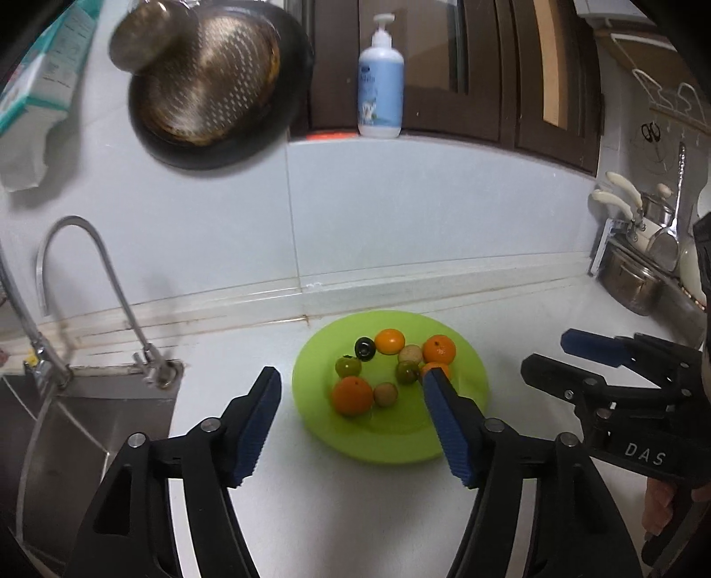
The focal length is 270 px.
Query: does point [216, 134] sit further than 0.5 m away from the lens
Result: no
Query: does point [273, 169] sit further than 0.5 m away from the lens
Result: no
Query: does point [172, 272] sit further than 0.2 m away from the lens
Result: yes
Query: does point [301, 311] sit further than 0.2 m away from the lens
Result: yes
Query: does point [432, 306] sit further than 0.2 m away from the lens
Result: yes
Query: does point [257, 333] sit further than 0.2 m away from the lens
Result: yes
